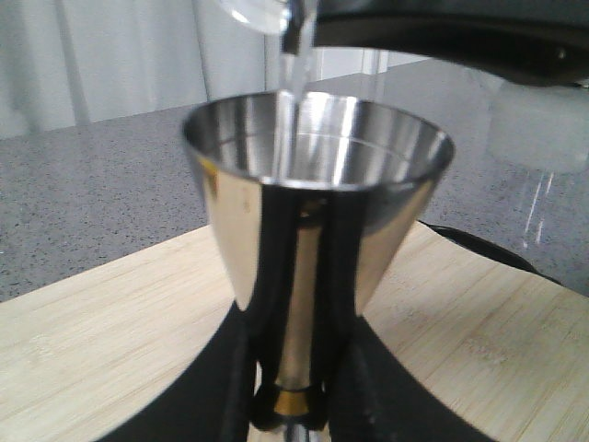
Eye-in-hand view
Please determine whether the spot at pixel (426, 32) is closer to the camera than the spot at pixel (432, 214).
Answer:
Yes.
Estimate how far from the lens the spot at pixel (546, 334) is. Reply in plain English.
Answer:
Maybe 244 mm.
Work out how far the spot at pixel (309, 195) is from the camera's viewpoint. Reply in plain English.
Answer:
60 mm or so.
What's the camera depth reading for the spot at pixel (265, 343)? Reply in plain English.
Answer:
The depth is 86 mm.
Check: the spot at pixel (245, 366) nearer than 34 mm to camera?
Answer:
No.
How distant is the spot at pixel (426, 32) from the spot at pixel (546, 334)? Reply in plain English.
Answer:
About 207 mm, straight-line.
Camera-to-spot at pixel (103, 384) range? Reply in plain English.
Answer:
I'd estimate 205 mm.
